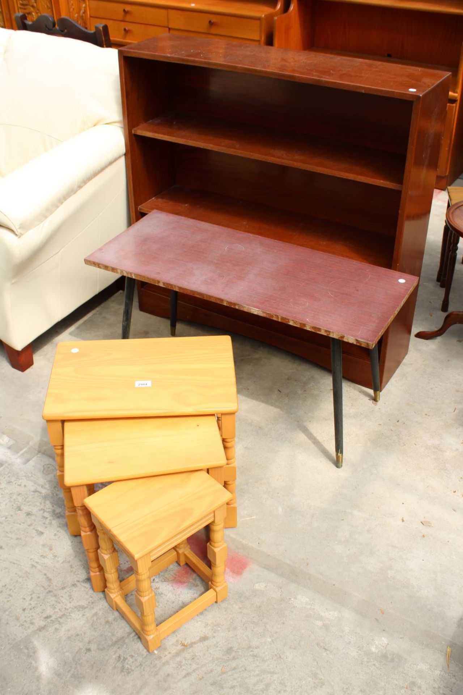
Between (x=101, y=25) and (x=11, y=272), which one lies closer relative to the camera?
(x=11, y=272)

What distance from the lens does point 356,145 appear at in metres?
2.24

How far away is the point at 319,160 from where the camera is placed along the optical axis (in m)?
2.12

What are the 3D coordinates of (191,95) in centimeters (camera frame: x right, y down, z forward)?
(-15, -95, 251)

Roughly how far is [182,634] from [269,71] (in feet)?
5.17

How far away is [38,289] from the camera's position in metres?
2.37

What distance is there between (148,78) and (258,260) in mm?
866

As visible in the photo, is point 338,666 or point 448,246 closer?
point 338,666

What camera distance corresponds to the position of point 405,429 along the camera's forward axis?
2.17 m

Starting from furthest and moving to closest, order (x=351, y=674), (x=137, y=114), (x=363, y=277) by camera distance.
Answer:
(x=137, y=114), (x=363, y=277), (x=351, y=674)

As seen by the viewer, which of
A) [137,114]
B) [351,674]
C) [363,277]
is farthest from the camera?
[137,114]

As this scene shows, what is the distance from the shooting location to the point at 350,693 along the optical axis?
147 centimetres

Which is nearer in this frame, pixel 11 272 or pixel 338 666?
pixel 338 666

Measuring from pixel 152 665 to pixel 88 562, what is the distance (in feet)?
1.07

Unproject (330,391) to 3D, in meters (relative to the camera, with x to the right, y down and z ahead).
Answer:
(0.35, 0.15, 2.33)

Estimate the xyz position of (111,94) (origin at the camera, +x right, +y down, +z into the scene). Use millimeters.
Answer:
(-455, -963, 2531)

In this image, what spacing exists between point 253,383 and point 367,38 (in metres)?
2.27

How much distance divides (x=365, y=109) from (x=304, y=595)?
152 centimetres

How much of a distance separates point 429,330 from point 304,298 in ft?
3.08

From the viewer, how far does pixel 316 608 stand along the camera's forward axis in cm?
164

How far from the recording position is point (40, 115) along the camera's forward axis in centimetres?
266

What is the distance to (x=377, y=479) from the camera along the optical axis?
200 cm

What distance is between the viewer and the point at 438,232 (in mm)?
3199
